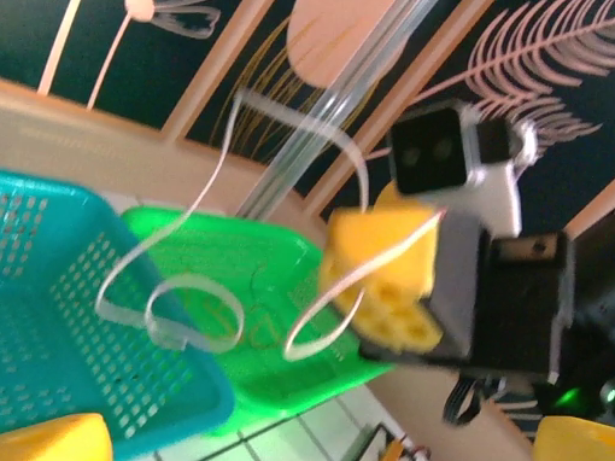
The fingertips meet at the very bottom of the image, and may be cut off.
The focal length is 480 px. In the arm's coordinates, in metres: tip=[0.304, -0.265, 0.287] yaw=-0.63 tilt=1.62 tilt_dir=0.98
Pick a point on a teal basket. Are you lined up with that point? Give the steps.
Teal basket: pixel (24, 247)
Going straight down, the gripper lands: below the image
Offset right in the image ≈ -0.156 m
Offset up in the image ≈ 0.316 m
Image right, in the arm's axes = (cos(yaw), sin(yaw)) = (cos(-0.63), sin(-0.63)) = (0.808, -0.589)
Image up, in the arm's axes = (-sin(yaw), cos(yaw)) = (0.589, 0.808)
Move = offset right · image right + offset up · image up = -0.156 · (0.808, -0.589) + 0.316 · (0.589, 0.808) = (0.060, 0.347) m
New position = tip + move = (0.304, -0.265) + (0.060, 0.347) = (0.364, 0.082) m
Length of the move = √(0.060² + 0.347²) = 0.352 m
Lined up (within 0.02 m)? 0.352 ≥ 0.02, so no
